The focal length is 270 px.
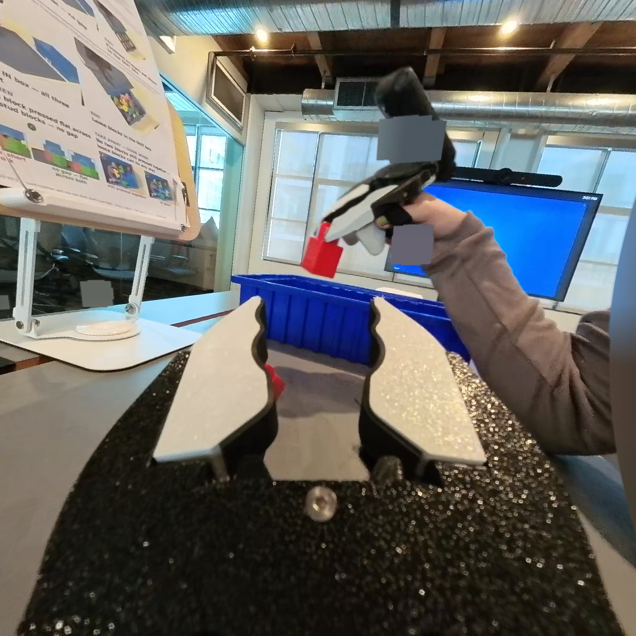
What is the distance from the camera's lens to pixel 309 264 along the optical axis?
31.0 centimetres

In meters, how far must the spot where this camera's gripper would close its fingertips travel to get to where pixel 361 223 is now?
0.17

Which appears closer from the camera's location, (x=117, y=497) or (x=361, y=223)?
(x=117, y=497)

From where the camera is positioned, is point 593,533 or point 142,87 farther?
point 142,87

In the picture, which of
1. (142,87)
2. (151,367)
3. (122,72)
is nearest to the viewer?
(151,367)

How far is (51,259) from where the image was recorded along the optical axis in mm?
2333

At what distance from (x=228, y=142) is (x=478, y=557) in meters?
4.94

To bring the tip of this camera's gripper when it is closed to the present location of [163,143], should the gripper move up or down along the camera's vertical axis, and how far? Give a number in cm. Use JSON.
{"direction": "up", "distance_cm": 26.8}

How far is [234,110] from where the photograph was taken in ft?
11.85

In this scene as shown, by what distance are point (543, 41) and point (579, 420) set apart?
4049mm

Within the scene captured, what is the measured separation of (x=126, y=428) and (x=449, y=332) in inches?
15.43

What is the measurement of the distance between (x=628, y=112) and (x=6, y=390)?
4.56 metres

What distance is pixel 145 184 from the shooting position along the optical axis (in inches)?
15.20

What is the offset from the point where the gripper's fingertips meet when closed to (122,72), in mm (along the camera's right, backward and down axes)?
(-269, -222, -328)

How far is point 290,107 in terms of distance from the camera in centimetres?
395.5

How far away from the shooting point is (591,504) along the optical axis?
0.21 m

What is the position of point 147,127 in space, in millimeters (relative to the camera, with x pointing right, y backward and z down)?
(-254, -397, -284)

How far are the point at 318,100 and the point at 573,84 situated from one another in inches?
111.06

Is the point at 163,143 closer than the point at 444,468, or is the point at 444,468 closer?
the point at 444,468

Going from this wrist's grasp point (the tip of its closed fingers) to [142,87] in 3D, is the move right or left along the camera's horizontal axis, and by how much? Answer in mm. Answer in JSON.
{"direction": "left", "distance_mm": 260}

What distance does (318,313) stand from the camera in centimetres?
43.7

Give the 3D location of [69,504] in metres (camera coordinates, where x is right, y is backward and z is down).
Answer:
(-0.049, -0.053, 0.037)

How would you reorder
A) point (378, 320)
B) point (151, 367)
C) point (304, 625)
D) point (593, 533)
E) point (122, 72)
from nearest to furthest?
point (304, 625) < point (378, 320) < point (593, 533) < point (151, 367) < point (122, 72)

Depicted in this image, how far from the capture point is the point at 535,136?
10.863ft

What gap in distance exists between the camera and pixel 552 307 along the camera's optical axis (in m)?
3.63

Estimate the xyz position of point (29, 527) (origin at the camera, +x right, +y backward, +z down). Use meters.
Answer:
(-0.144, -0.133, 0.105)

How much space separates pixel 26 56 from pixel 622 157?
17.143 feet
